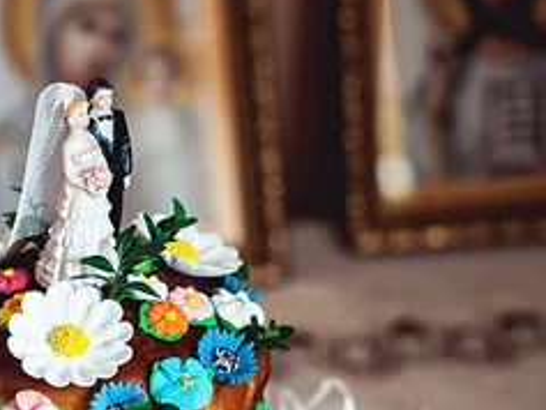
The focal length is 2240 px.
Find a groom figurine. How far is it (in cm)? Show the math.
Location: (111, 141)
Endpoints: (100, 77), (118, 231)
Size in pixels = √((118 − 100)² + (231 − 77)²) = 155 px
Actual size ≈ 7.6 cm
Distance = focal length × actual size ÷ size in pixels = 2240 × 7.6 ÷ 155 = 109.8 cm
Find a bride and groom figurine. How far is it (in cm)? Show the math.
Location: (74, 180)
Endpoints: (61, 279), (93, 81)
Size in pixels = √((93 − 61)² + (279 − 81)²) = 201 px
Actual size ≈ 9.8 cm
Distance = focal length × actual size ÷ size in pixels = 2240 × 9.8 ÷ 201 = 109.2 cm
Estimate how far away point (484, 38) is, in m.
1.865
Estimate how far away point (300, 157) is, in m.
1.971
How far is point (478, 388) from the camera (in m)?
1.663
